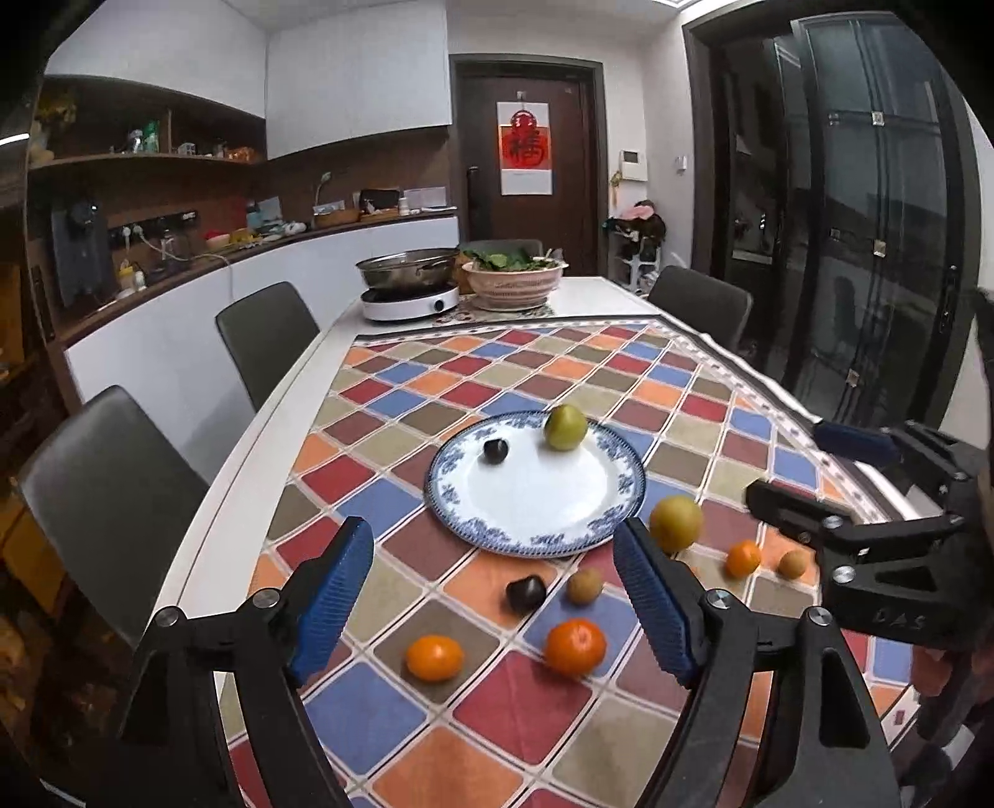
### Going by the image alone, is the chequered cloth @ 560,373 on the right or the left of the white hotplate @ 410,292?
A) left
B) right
B)

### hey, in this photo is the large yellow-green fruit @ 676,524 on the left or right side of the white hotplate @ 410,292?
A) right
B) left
A)

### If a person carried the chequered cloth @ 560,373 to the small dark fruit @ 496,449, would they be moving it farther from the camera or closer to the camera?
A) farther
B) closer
B)

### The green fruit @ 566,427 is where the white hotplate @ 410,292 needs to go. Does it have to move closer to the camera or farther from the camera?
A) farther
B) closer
B)

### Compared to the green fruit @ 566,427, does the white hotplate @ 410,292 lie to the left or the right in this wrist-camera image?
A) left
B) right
A)

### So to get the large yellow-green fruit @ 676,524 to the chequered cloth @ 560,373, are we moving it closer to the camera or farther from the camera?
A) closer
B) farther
B)

